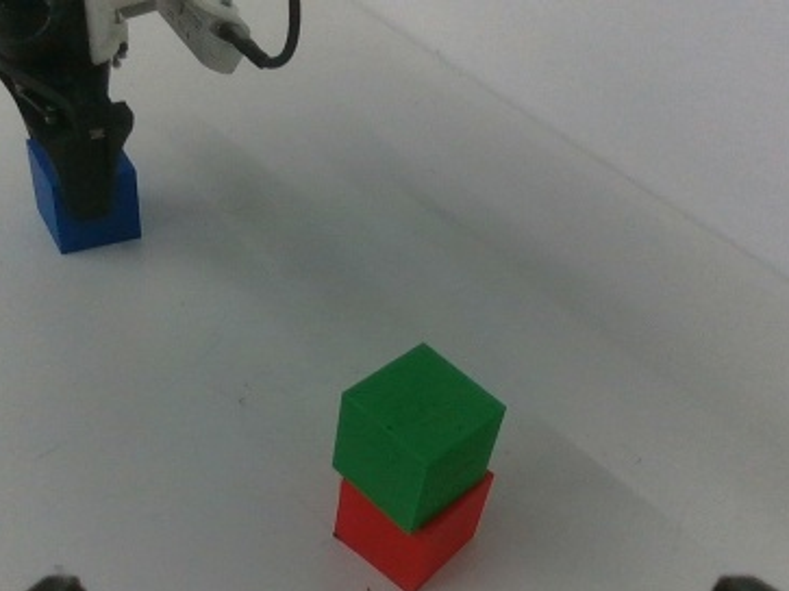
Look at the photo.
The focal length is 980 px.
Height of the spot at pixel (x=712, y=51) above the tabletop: 11.8 cm
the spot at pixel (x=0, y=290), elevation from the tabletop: 0.0 cm
